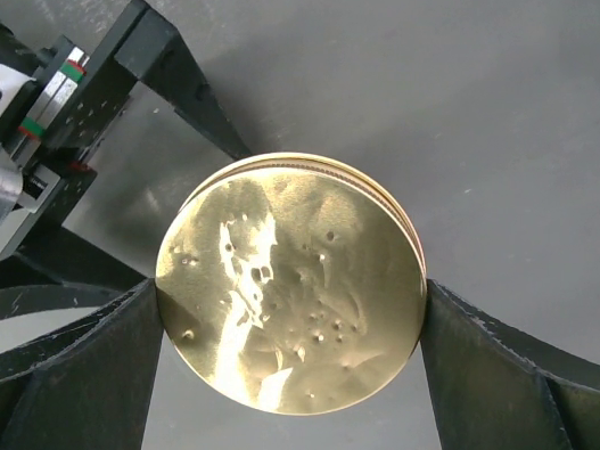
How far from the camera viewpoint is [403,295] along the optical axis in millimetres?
126

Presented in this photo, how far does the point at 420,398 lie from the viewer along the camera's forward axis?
28.2 centimetres

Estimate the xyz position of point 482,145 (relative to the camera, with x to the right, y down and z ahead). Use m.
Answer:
(0.105, -0.046, 0.255)

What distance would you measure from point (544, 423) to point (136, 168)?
0.248m

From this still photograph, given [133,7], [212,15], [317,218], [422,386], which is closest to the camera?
[317,218]

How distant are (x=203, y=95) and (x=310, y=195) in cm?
9.6

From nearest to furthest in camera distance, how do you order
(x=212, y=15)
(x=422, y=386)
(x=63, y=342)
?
(x=63, y=342) → (x=212, y=15) → (x=422, y=386)

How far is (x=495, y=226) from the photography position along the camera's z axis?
0.861ft

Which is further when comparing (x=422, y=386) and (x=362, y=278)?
(x=422, y=386)

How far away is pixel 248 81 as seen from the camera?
255mm

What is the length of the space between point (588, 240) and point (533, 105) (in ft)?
0.287

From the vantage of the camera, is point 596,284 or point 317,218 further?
point 596,284

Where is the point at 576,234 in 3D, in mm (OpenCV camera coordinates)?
(164, 5, 261)

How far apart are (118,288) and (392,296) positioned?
158mm

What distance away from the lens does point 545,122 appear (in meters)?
0.251

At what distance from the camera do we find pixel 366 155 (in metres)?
0.259

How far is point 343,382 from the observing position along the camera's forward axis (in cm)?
13.6

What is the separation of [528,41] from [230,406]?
28.2 centimetres

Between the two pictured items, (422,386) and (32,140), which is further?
(422,386)

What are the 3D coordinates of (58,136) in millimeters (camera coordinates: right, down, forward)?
(-86, -32, 159)

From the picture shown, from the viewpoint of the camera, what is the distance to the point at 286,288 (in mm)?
131

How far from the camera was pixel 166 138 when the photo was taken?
0.262m

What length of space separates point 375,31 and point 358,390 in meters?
0.195
